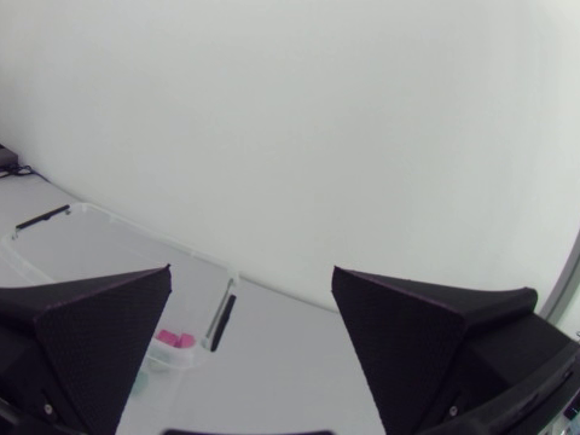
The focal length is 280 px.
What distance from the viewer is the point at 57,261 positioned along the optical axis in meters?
0.303

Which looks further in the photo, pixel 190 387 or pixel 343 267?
pixel 343 267

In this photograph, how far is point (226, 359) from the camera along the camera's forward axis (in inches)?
16.05

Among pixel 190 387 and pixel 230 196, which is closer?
pixel 190 387

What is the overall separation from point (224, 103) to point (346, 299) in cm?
56.1

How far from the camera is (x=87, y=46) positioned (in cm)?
53.2

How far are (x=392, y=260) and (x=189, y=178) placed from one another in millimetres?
515

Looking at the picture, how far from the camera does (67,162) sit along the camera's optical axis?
2.117ft

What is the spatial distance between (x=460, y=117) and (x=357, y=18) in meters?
0.313

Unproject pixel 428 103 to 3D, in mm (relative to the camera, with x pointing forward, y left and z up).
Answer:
(504, -306, 238)

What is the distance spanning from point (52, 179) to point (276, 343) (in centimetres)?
87.8

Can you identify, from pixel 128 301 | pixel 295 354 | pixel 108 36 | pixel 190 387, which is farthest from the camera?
pixel 108 36

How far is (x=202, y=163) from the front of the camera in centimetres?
60.0

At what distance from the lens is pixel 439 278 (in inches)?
23.98

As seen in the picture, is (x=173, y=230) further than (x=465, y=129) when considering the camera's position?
Yes

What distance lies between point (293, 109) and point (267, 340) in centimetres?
46.5

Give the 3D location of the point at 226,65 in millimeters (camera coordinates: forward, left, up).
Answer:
(529, 132, 335)

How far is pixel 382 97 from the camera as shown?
1.690 feet

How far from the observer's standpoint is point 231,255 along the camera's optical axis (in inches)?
25.78

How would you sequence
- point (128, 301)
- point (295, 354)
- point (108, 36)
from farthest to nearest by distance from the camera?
point (108, 36) > point (295, 354) > point (128, 301)

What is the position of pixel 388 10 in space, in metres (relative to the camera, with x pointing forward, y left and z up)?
(0.452, -0.236, 0.447)

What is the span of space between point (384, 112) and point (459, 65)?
235mm

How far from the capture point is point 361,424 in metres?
0.350
